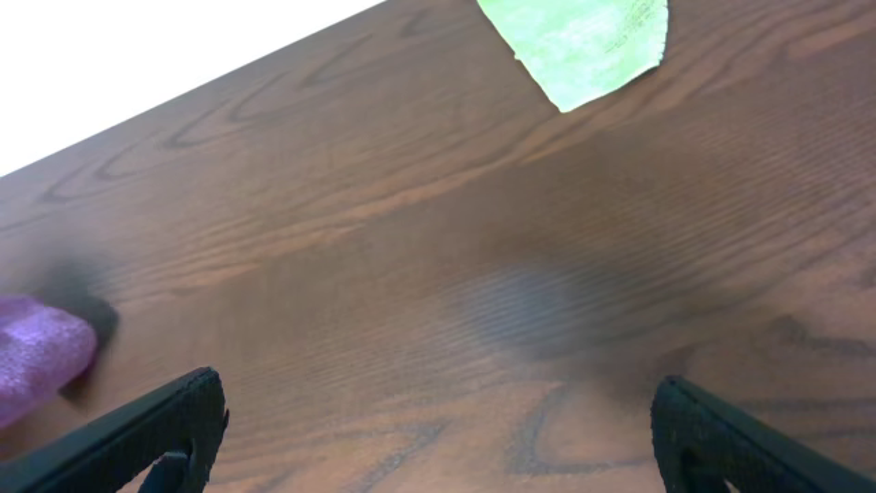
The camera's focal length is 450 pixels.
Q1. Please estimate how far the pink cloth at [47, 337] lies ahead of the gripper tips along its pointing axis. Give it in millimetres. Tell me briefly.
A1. Still 236 millimetres.

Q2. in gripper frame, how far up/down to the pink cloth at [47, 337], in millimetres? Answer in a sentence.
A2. Move the gripper 158 millimetres down.

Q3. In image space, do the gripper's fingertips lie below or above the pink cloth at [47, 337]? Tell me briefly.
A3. The gripper's fingertips appear below the pink cloth at [47, 337] in the image.

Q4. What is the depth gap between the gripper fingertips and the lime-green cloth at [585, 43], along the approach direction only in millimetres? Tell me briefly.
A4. 381 millimetres forward.

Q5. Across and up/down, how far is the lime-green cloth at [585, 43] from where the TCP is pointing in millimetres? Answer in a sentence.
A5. Go 138 millimetres right and 71 millimetres up.

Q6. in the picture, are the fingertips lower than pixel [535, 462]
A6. No.

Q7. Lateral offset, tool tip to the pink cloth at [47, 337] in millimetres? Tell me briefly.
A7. Just about 333 millimetres left.

